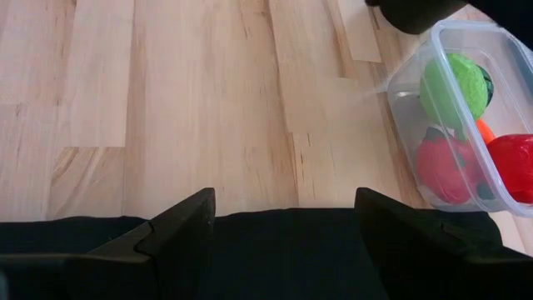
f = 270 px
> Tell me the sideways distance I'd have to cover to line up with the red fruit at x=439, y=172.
Right: 14.3 cm.
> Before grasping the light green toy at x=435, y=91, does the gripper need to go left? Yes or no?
No.
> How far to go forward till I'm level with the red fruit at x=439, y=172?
Around 12.1 cm.
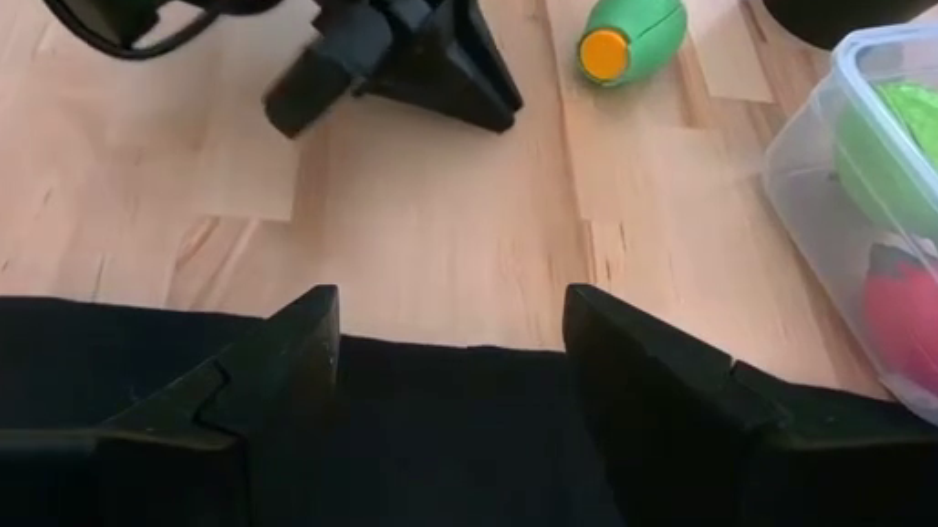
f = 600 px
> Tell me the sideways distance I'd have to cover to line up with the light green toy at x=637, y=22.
Right: 11.1 cm.
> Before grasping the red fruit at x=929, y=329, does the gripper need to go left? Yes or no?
No.
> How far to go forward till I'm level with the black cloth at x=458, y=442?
Around 7.9 cm.
